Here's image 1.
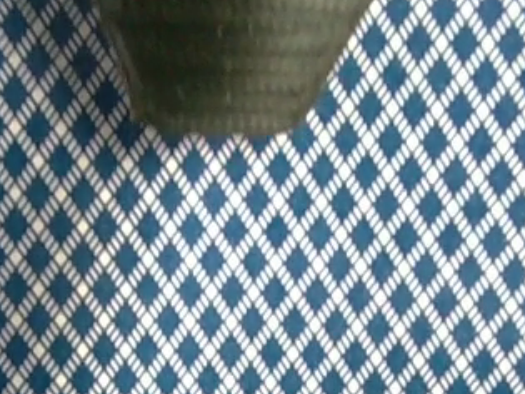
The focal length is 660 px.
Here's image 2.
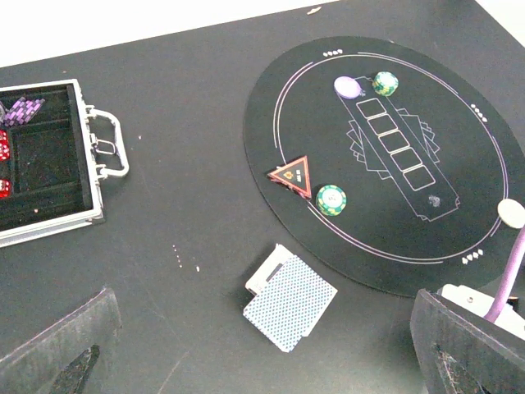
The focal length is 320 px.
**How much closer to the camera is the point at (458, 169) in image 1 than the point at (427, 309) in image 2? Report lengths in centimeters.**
2.3 centimeters.

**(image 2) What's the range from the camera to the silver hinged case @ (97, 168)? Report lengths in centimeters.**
39.9 centimeters.

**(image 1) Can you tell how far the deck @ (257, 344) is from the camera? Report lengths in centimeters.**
6.4 centimeters.

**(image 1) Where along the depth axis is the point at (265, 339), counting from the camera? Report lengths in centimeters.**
6.4 centimeters.

